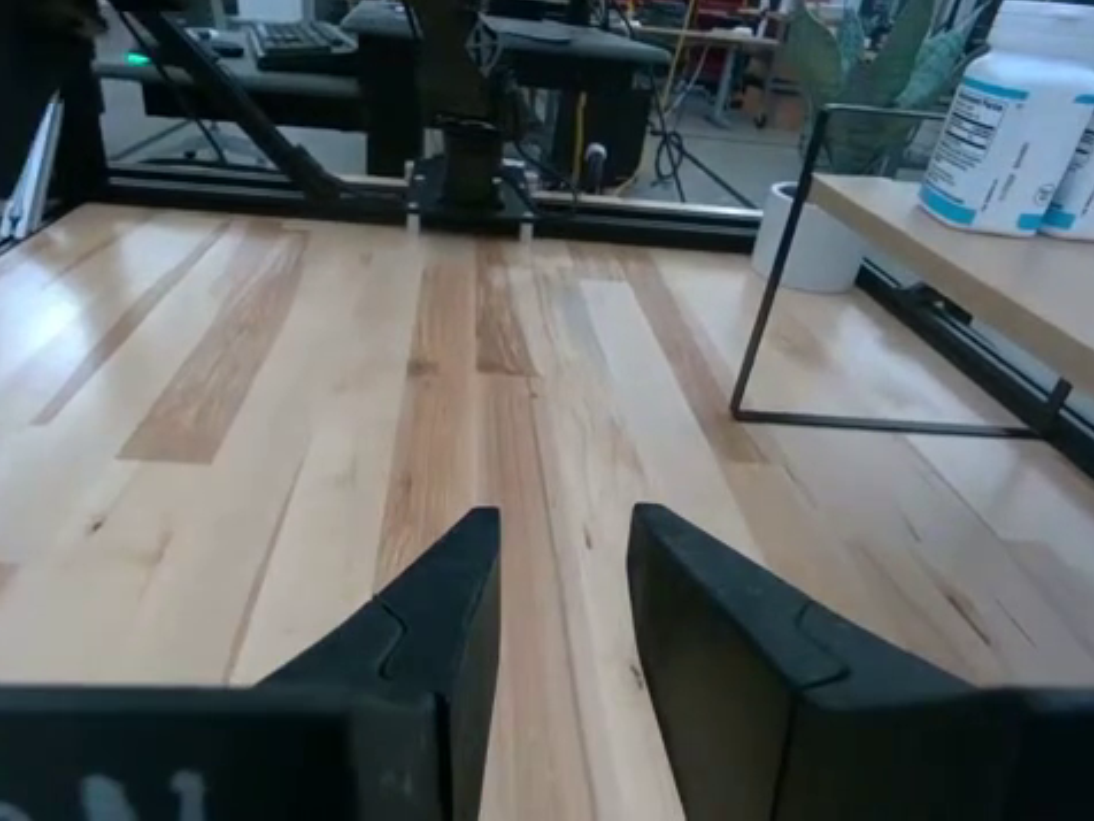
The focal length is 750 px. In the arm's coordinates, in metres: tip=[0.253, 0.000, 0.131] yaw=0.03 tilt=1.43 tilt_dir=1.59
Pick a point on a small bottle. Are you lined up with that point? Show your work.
Small bottle: at (1030, 86)
Where the gripper would land if lowered vertically: below the image
Gap right in the image ≈ 0.188 m
Gap up in the image ≈ 0.218 m
Image right, in the arm's axes = (cos(yaw), sin(yaw)) = (cos(0.03), sin(0.03)) = (1.000, 0.030)
Image up, in the arm's axes = (-sin(yaw), cos(yaw)) = (-0.030, 1.000)
Move = gap right × image right + gap up × image up = 0.188 × (1.000, 0.030) + 0.218 × (-0.030, 1.000) = (0.181, 0.224) m
Target = tip + move = (0.253, 0.000) + (0.181, 0.224) = (0.434, 0.224) m
Length of the move = √(0.181² + 0.224²) = 0.288 m
Lined up (within 0.02 m)? 0.288 ≥ 0.02, so no
